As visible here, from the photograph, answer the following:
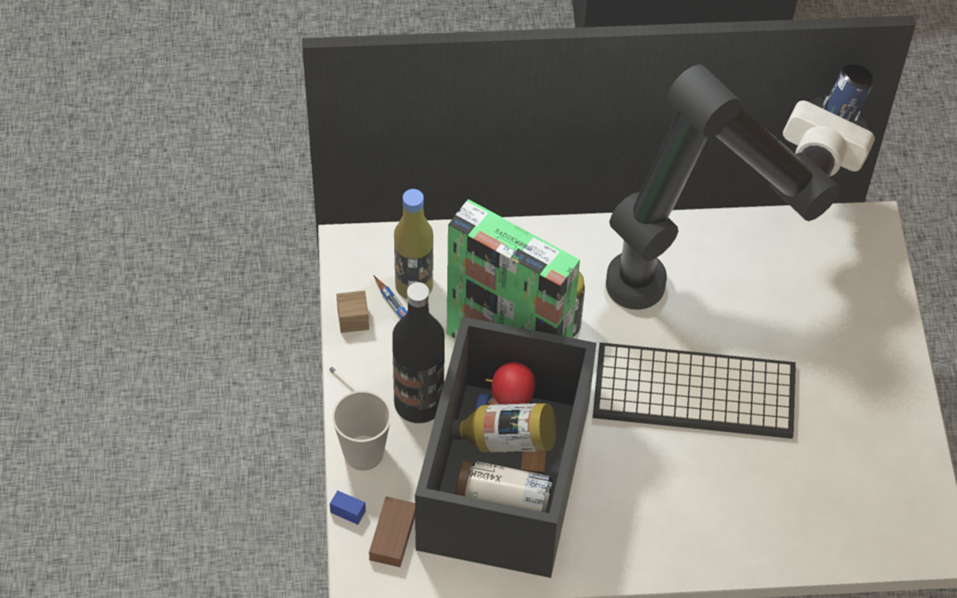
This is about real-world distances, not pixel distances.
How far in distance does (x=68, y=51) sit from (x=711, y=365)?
6.068ft

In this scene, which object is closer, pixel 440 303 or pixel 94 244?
pixel 440 303

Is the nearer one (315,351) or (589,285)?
(589,285)

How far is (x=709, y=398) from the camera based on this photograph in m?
3.23

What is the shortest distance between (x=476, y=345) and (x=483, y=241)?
0.18 m

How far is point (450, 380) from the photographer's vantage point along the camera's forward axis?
3057mm

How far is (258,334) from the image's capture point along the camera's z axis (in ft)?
13.55

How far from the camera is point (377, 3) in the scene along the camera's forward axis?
15.077ft

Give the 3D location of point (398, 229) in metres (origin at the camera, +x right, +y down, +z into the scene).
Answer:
(-0.119, -0.105, 3.215)

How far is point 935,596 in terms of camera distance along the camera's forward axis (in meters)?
3.85

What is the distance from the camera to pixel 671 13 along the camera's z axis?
14.289 feet

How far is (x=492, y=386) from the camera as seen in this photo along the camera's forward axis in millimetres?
3135

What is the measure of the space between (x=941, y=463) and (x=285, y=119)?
1.75m

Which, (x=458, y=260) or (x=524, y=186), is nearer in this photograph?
(x=458, y=260)

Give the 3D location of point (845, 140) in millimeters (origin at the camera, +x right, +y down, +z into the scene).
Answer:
(565, -243, 3295)

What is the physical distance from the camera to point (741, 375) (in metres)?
3.25

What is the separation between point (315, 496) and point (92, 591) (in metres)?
0.44
